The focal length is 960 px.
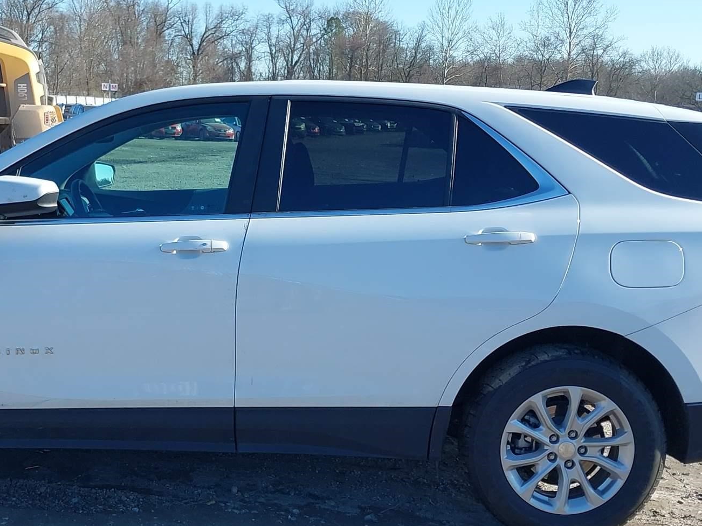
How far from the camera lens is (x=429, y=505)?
453 centimetres

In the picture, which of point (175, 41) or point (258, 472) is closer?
point (258, 472)

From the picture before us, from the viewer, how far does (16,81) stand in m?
14.1

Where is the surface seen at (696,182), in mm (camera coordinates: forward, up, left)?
(4221, 338, -1423)

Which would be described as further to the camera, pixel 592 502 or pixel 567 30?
pixel 567 30

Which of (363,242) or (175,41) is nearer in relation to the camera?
(363,242)

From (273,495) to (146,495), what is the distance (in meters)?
0.59

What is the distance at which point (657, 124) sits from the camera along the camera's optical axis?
4.31m

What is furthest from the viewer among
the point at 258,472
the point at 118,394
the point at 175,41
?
the point at 175,41

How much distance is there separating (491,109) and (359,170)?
628 millimetres

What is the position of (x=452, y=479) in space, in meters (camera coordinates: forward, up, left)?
(4.87, -1.07, -0.49)

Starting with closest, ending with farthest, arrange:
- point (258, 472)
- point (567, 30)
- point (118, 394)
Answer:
point (118, 394) < point (258, 472) < point (567, 30)

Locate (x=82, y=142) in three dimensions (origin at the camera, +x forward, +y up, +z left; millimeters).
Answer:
(4100, 528, 1173)

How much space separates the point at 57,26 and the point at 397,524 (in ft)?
205

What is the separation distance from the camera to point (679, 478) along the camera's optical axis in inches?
201

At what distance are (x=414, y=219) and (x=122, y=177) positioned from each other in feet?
4.41

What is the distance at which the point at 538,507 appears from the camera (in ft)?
13.7

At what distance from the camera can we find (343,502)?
450 cm

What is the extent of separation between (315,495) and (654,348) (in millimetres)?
1644

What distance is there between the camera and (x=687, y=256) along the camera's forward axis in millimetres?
4088

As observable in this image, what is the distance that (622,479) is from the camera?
4.18m

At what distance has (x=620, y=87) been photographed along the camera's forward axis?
5968 centimetres

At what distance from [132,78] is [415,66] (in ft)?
60.5
